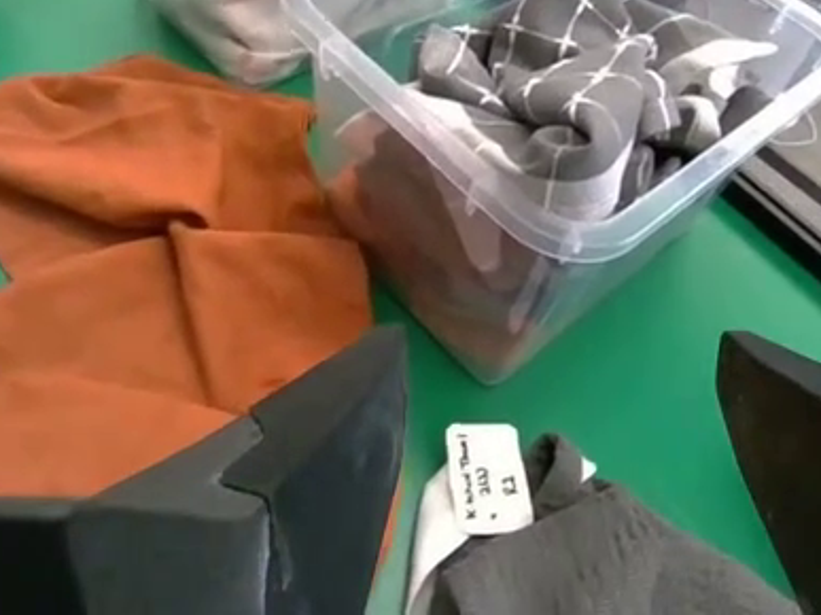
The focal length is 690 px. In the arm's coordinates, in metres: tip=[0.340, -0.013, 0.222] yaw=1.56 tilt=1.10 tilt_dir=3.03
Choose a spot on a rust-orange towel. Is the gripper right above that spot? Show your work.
Rust-orange towel: at (136, 278)
Going straight down, the gripper lands: below the image
Gap right in the image: about -0.154 m
Gap up in the image: about 0.148 m
Image right, in the arm's axes = (cos(yaw), sin(yaw)) = (cos(1.56), sin(1.56)) = (0.011, 1.000)
Image up, in the arm's axes = (-sin(yaw), cos(yaw)) = (-1.000, 0.011)
Move = gap right * image right + gap up * image up = -0.154 * (0.011, 1.000) + 0.148 * (-1.000, 0.011) = (-0.150, -0.152) m
New position = tip + move = (0.340, -0.013) + (-0.150, -0.152) = (0.190, -0.165) m
Length of the move = sqrt((-0.150)^2 + (-0.152)^2) = 0.214 m
Lined up (within 0.02 m)? 0.214 >= 0.02, so no
